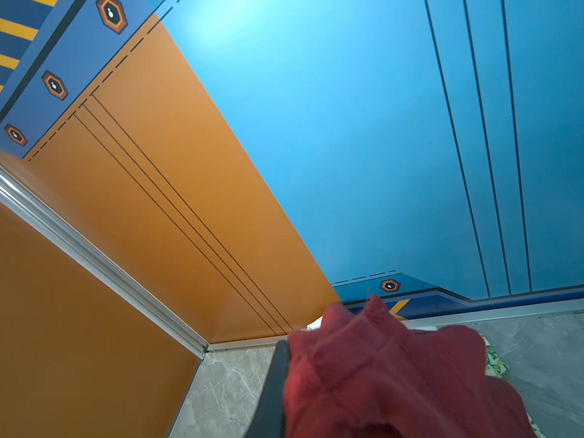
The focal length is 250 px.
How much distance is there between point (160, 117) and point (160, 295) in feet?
1.957

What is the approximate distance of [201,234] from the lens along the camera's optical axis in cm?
62.0

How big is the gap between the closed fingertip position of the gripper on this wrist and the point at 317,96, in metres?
0.365

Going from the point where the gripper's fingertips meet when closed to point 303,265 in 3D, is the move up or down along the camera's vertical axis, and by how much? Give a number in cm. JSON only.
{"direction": "down", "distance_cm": 5.9}

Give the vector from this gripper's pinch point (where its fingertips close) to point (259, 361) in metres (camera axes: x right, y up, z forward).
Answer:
(-0.101, -0.363, 0.675)

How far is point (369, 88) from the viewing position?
359mm

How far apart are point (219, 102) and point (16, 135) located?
50.2 centimetres

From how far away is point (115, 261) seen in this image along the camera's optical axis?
77.0cm

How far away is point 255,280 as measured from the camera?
0.683 metres

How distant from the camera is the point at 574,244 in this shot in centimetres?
43.3

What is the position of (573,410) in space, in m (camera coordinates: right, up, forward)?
(0.443, -0.280, 0.390)

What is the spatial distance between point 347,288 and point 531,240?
0.370 metres

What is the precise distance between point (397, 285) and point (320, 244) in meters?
0.210

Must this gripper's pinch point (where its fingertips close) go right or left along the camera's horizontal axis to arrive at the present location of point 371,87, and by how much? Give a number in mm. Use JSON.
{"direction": "right", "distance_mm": 117}

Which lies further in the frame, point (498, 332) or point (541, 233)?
point (498, 332)

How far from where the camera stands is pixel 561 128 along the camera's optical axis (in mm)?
339

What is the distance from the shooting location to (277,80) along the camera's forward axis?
0.376 meters

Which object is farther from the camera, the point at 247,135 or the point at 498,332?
the point at 498,332

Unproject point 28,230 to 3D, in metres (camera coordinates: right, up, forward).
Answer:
(-0.686, -0.028, 0.647)

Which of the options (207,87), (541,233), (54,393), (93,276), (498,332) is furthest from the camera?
(93,276)

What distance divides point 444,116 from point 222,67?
0.346m

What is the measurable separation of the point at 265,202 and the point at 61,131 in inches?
17.72

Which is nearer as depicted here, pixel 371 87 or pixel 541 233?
pixel 371 87

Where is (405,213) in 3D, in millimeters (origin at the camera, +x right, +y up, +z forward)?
(217, 10, 468)

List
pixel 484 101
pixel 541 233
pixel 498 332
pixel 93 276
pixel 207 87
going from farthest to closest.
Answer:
pixel 93 276 → pixel 498 332 → pixel 541 233 → pixel 207 87 → pixel 484 101

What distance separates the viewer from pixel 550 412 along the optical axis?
15.75 inches

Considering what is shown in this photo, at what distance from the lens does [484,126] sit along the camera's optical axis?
36.0cm
